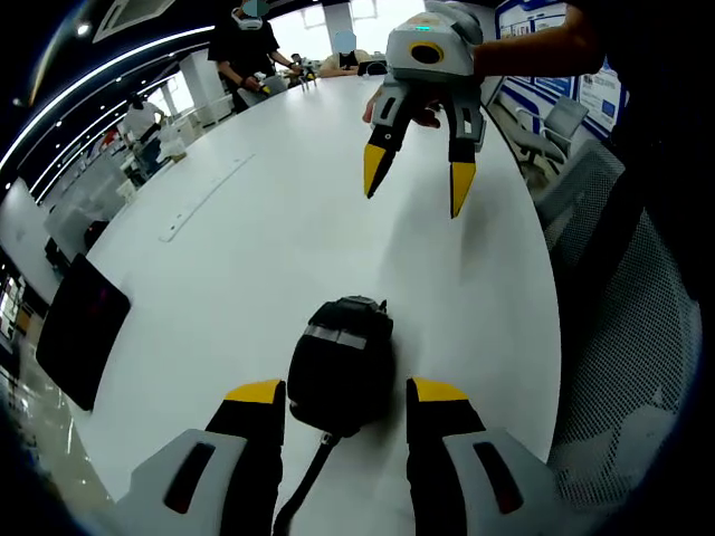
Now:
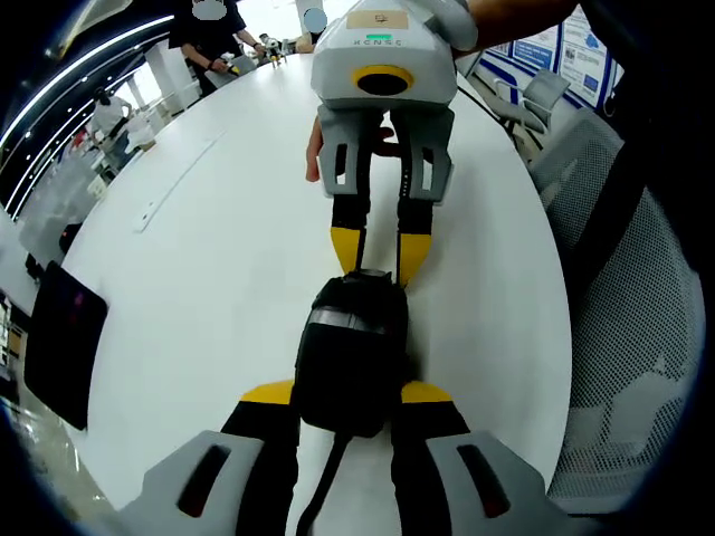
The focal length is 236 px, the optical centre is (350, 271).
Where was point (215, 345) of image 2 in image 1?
[229, 345]
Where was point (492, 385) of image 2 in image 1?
[476, 406]
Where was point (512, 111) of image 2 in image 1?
[533, 141]
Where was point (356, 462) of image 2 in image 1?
[340, 462]
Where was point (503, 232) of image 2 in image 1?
[502, 263]
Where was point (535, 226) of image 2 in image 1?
[536, 257]
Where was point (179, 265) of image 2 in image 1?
[204, 272]
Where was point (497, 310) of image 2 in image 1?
[488, 336]
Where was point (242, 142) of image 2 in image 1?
[270, 165]
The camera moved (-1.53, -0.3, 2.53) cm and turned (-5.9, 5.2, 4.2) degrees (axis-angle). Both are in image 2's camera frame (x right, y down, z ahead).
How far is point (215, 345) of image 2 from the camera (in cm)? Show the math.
Match in image 1: (229, 345)
Lens distortion: too large to triangulate
Depth by eye ≈ 18.1 cm
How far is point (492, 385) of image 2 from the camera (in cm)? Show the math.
Match in image 1: (476, 406)
Lens distortion: too large to triangulate
Depth by eye ≈ 14.8 cm
